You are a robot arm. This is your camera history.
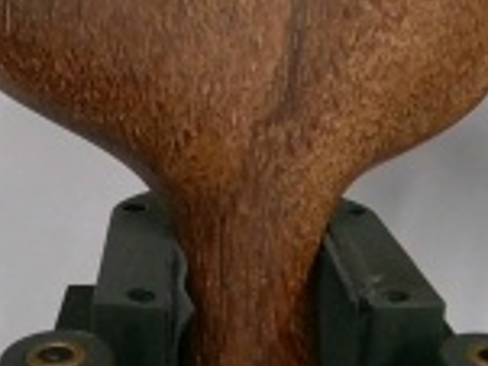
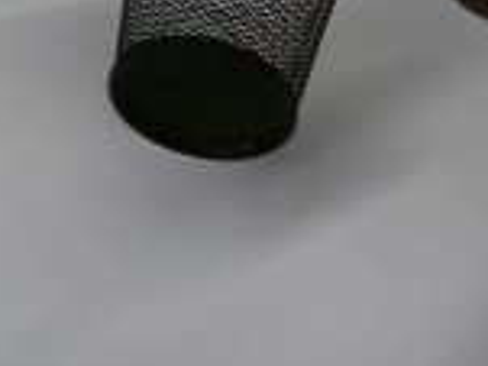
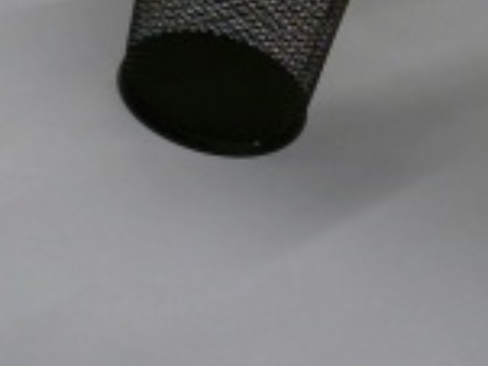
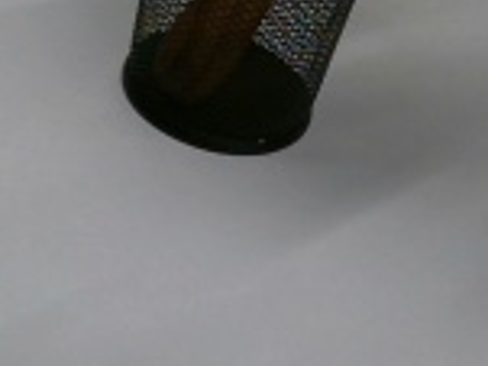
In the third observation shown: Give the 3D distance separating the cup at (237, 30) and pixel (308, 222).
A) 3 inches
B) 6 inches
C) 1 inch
A
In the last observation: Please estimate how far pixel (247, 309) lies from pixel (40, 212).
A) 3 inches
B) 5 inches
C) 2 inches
A
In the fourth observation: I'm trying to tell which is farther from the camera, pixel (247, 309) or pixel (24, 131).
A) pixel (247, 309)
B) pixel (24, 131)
B
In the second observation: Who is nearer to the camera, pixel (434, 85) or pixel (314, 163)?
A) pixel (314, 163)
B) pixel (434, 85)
A
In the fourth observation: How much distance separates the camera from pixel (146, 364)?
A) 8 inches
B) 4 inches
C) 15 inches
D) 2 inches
A
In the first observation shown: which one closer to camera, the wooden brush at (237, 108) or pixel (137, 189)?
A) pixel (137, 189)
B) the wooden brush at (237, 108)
B
